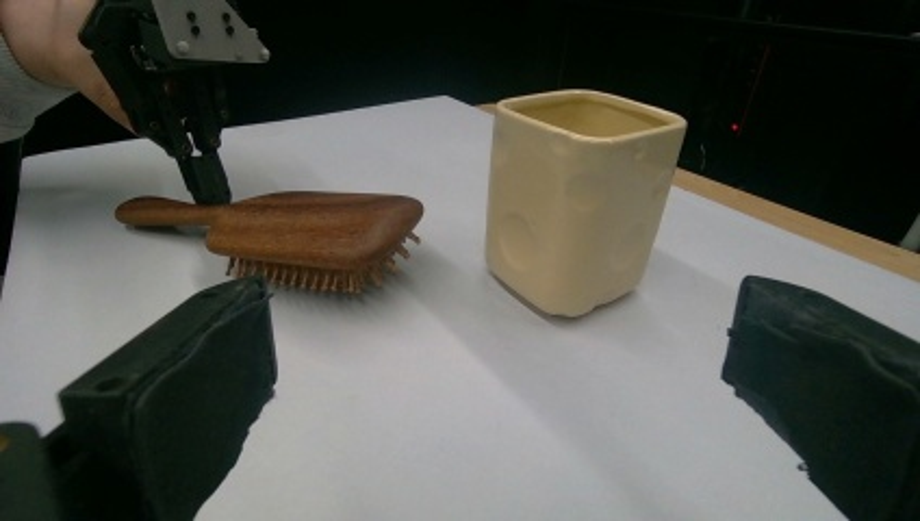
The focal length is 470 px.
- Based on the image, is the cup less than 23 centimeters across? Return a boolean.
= true
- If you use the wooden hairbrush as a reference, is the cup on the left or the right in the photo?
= right
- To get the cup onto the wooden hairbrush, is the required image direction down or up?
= down
